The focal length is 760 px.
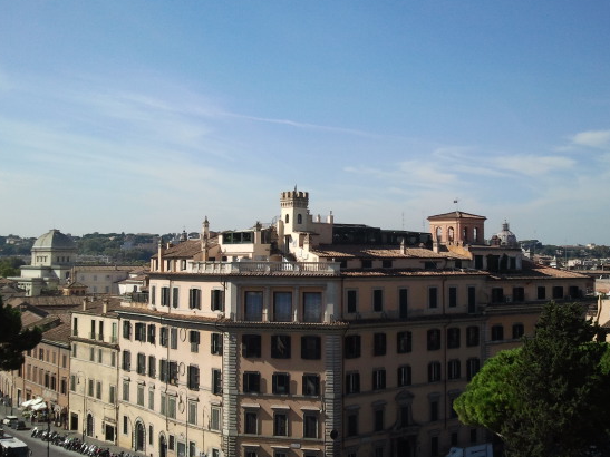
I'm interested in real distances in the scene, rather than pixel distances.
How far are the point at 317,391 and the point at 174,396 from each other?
514 inches

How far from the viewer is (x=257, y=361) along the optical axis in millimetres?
52369

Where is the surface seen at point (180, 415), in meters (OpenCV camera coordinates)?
(-9.46, 14.16, 57.71)

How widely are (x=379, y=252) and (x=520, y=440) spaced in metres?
22.1

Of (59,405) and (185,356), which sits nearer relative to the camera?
(185,356)

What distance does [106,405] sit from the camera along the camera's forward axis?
68.3 m

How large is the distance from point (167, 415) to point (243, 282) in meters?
14.1

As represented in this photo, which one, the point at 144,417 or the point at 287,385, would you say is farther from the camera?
the point at 144,417

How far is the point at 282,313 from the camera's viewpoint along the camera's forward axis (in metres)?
51.9

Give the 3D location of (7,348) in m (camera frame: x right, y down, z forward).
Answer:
(-22.51, 9.07, 57.87)

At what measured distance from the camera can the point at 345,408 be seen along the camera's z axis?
5140 centimetres

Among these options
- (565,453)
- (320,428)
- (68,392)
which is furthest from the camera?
(68,392)

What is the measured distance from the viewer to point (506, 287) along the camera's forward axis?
6425 centimetres

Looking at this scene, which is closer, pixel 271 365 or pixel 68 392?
pixel 271 365

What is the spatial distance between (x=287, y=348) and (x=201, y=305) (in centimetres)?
823

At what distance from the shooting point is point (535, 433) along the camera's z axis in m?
40.2

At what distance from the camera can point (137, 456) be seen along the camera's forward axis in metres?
61.1

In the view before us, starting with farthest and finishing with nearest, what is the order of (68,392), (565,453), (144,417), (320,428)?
(68,392) > (144,417) > (320,428) > (565,453)

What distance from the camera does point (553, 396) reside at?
40271mm

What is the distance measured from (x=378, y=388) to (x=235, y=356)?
10.4 metres

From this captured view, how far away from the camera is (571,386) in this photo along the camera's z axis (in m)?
40.7

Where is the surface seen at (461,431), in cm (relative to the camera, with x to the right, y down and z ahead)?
(1221, 1593, 5903)

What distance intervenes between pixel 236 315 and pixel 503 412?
62.3ft
